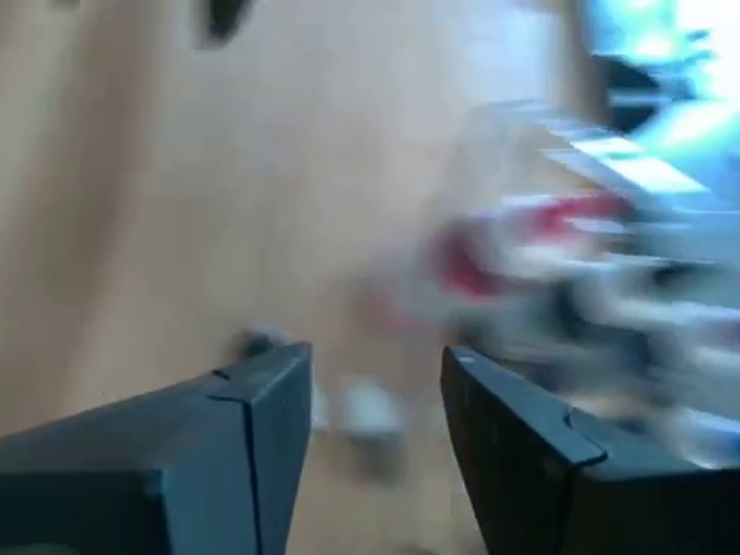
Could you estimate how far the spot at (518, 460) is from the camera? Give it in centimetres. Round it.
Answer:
Looks like 7 cm.
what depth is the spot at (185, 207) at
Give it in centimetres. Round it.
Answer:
It's 22 cm away.
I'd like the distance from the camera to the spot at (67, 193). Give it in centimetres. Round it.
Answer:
The depth is 20 cm.
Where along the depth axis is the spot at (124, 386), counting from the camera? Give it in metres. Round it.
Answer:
Looks like 0.19 m.
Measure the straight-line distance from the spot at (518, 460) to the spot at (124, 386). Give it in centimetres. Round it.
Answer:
~16 cm
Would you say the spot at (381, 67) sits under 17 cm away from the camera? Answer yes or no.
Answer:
no
